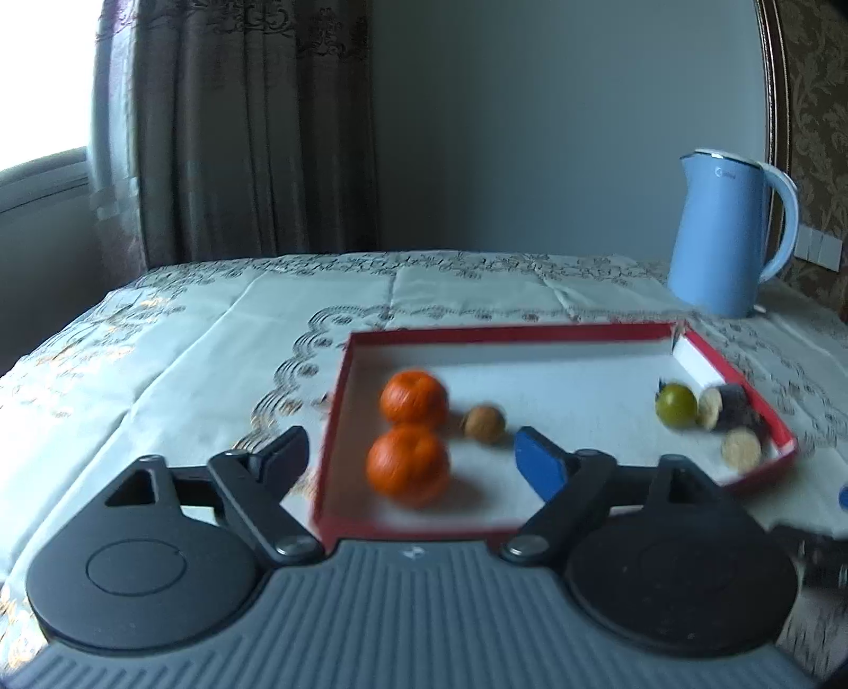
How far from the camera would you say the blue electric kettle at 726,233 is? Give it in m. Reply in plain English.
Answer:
Seen from the camera, the blue electric kettle at 726,233 lies at a depth of 0.403 m.
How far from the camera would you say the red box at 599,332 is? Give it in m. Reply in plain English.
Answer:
Seen from the camera, the red box at 599,332 lies at a depth of 0.330 m.
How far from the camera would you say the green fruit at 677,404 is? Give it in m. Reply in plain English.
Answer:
Seen from the camera, the green fruit at 677,404 lies at a depth of 0.237 m.
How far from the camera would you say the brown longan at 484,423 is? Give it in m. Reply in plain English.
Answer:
Seen from the camera, the brown longan at 484,423 lies at a depth of 0.236 m.
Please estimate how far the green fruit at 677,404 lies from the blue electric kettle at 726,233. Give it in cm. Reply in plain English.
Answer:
The Euclidean distance from the green fruit at 677,404 to the blue electric kettle at 726,233 measures 34.6 cm.
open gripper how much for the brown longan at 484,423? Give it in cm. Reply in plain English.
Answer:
To fit around the brown longan at 484,423, the fingers should spread 2.8 cm.
